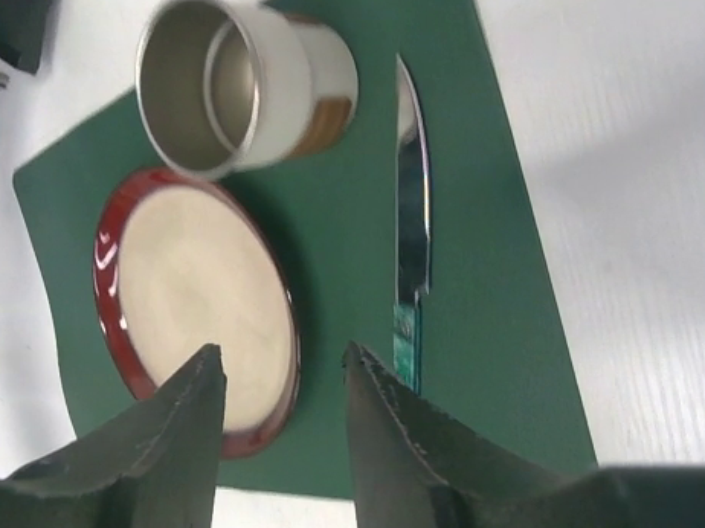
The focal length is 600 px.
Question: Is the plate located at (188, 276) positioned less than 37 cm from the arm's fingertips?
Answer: Yes

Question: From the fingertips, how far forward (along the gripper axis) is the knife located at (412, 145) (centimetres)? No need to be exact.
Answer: About 15 cm along the axis.

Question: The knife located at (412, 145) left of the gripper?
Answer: No

